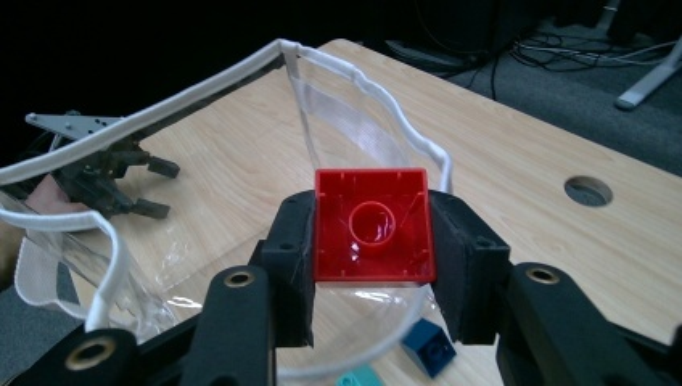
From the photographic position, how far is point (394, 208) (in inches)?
4.09

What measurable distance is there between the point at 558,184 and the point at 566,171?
25 millimetres

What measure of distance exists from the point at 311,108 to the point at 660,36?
2.227m

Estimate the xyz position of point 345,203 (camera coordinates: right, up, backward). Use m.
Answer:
(0.002, -0.003, -0.106)

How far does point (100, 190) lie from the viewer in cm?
41.3

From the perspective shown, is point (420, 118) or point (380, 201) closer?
point (380, 201)

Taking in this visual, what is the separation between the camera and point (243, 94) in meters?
0.638

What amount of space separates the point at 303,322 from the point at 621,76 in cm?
208.0

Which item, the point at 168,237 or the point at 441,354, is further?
the point at 168,237

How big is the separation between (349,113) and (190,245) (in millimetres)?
262

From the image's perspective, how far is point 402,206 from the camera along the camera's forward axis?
0.104 m

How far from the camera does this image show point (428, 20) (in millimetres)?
1727

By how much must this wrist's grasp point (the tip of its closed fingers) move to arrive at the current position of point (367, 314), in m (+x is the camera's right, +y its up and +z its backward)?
(0.018, -0.109, -0.228)

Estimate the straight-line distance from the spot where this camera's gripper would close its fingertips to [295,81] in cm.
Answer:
22.4

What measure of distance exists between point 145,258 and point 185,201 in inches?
3.52

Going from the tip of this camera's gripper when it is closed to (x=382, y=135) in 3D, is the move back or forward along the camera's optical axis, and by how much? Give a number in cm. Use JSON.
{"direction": "forward", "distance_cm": 16.7}

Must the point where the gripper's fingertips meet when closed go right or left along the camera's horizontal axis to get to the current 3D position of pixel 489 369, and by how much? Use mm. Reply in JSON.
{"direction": "right", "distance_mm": 119}

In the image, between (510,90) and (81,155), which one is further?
(510,90)

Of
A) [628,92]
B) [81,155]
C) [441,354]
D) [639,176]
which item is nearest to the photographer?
[81,155]

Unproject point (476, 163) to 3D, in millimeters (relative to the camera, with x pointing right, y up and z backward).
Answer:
(179, 41, -455)

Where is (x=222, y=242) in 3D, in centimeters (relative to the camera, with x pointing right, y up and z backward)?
(-14.1, -5.8, -42.2)

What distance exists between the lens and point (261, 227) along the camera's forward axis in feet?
1.403

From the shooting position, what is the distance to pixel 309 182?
0.469 metres

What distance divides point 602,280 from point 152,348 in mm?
399

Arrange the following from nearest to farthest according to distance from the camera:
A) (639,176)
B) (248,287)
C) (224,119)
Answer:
1. (248,287)
2. (639,176)
3. (224,119)

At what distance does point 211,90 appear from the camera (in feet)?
0.851

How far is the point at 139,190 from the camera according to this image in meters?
0.501
